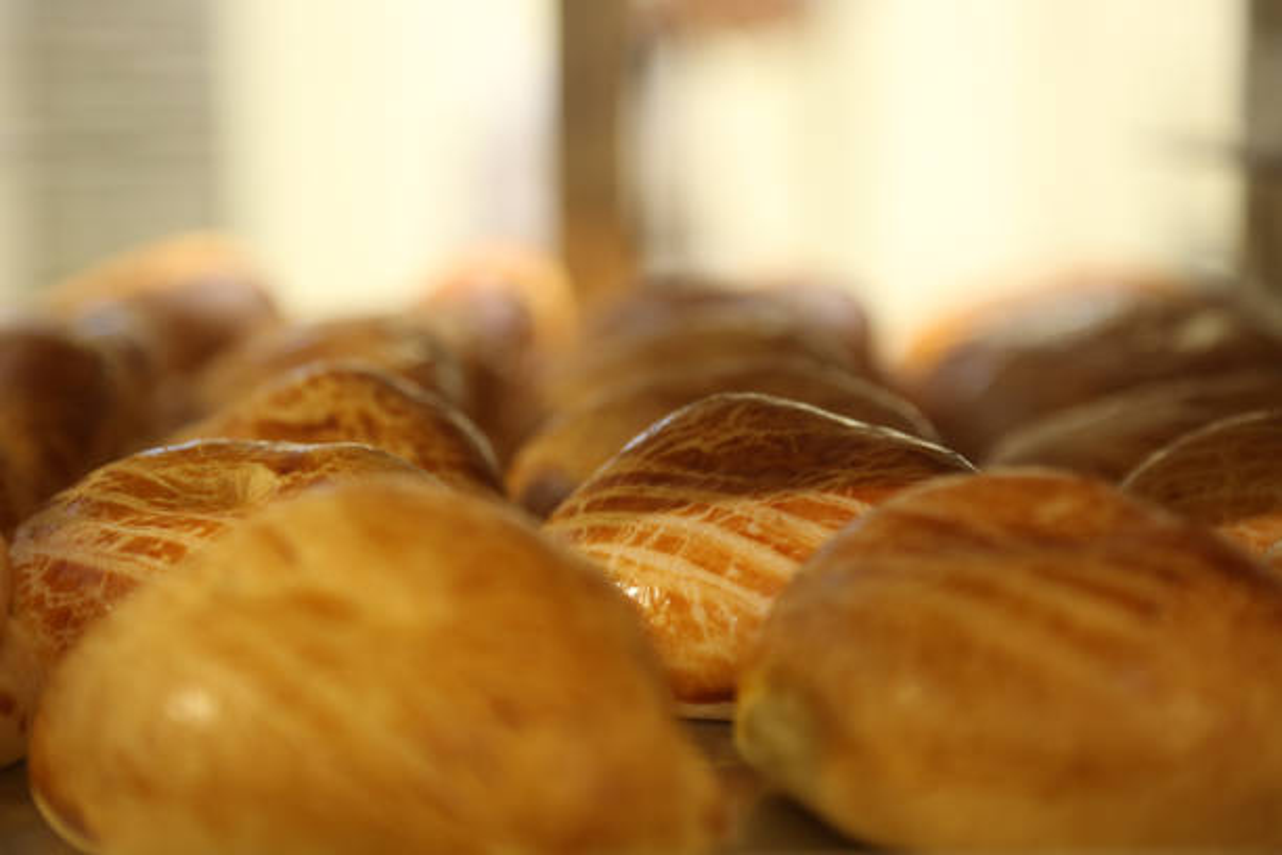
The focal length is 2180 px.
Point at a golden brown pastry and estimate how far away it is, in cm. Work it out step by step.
Position in the image: (732, 516)
Opposite edges: (619, 583), (882, 428)
Size in pixels = sqrt((882 - 619)**2 + (583 - 428)**2) = 305 px
True size ~ 6.7 cm
Distance = focal length * true size / size in pixels = 2180 * 6.7 / 305 = 47.9 cm
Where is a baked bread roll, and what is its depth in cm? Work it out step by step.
Position in the image: (675, 390)
Opposite edges: (512, 462), (901, 399)
Size in pixels = sqrt((901 - 512)**2 + (462 - 399)**2) = 394 px
True size ~ 11.0 cm
Distance = focal length * true size / size in pixels = 2180 * 11.0 / 394 = 60.9 cm
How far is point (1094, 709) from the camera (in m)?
0.387
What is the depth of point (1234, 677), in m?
0.392
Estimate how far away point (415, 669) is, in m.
0.380
